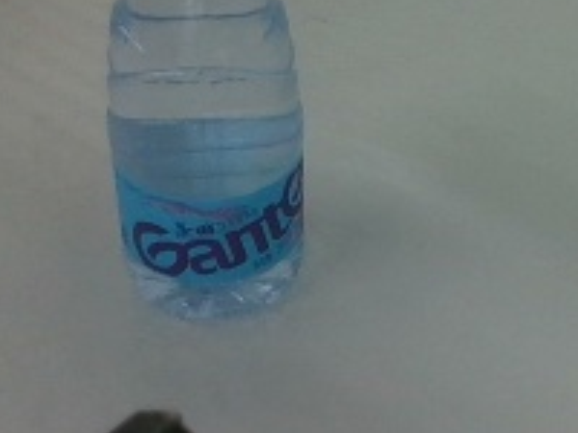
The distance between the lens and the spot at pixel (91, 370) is 477 mm.
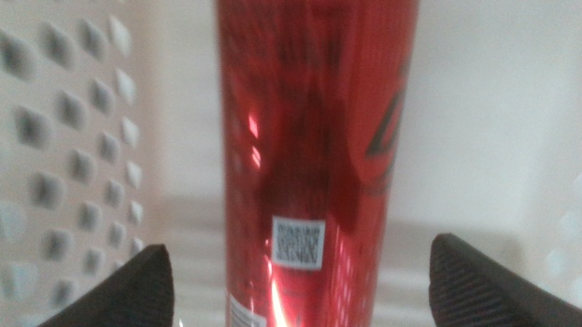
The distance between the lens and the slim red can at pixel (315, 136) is 150 mm.
